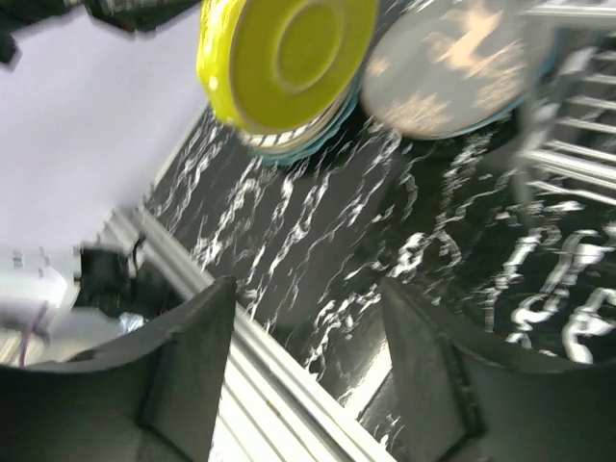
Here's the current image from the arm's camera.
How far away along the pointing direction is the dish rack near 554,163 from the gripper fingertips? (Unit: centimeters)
about 13.8 cm

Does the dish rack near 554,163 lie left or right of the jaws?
right

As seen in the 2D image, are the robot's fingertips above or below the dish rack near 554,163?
below

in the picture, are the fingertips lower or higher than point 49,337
higher

